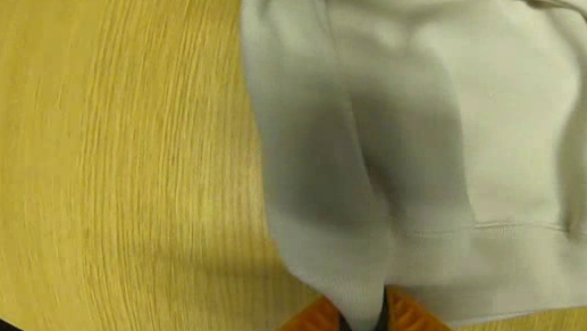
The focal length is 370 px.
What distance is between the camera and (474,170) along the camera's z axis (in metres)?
0.148

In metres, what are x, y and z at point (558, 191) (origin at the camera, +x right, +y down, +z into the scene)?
(0.128, 0.016, 0.143)

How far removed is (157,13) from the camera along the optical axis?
188 mm

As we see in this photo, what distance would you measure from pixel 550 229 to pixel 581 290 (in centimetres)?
5.3

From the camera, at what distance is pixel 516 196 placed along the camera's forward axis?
5.75 inches

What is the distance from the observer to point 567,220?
0.141m

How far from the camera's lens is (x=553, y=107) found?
14.1cm

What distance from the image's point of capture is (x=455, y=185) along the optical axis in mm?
147

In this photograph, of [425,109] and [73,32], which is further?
[73,32]

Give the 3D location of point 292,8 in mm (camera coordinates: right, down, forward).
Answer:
(-3, -76, 143)

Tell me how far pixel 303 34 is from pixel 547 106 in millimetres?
122

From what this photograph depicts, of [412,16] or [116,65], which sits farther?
[116,65]

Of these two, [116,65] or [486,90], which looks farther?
[116,65]

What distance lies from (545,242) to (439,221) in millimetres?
61

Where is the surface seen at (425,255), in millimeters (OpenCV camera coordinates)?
(57, 47, 151)

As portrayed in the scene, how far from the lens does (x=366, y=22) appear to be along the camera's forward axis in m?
0.149

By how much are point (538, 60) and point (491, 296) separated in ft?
0.444

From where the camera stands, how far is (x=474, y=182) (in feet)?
0.485

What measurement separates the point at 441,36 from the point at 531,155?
3.05 inches

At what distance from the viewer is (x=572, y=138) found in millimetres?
137

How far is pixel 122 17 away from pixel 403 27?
0.168 m
